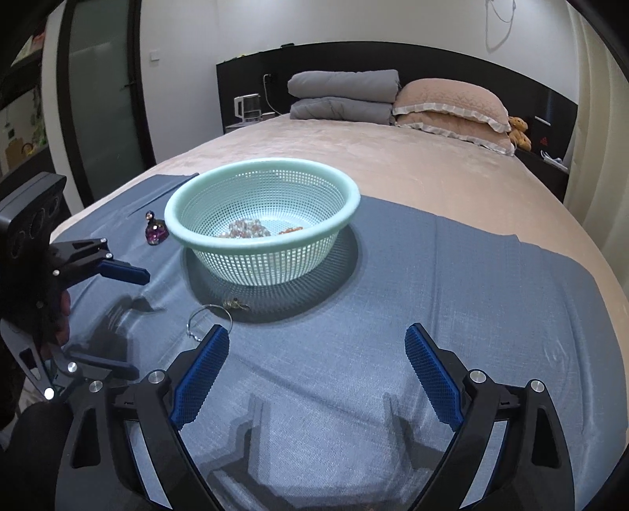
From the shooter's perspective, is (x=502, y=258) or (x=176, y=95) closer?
(x=502, y=258)

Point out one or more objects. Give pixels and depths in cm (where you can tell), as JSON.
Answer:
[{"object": "small gold trinket", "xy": [235, 304], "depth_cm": 22.1}, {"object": "orange bead bracelet", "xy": [290, 230]}, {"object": "blue cloth", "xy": [452, 275], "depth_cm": 23.4}, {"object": "mint green mesh basket", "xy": [205, 244]}, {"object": "pale bead bracelet", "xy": [246, 228]}, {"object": "kettle", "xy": [247, 107], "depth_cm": 149.0}]

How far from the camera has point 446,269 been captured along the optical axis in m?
0.243

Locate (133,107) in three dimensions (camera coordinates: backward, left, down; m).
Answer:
(-1.112, 1.315, -1.121)

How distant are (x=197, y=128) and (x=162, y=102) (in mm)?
459

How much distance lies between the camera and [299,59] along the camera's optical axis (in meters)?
1.320

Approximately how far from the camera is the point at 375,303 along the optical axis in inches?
8.53

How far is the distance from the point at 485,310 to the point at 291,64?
196.4cm

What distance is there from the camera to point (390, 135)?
827mm

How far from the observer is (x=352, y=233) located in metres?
0.300

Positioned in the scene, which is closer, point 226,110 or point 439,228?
point 439,228

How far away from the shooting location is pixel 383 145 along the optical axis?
671mm

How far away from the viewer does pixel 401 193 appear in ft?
1.282

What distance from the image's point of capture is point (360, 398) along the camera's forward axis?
0.495 feet

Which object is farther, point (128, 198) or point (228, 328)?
point (128, 198)

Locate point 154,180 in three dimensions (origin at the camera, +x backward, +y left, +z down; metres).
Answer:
(-0.547, 0.451, -0.231)

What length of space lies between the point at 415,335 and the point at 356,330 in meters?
0.101

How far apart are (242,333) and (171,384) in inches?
5.30
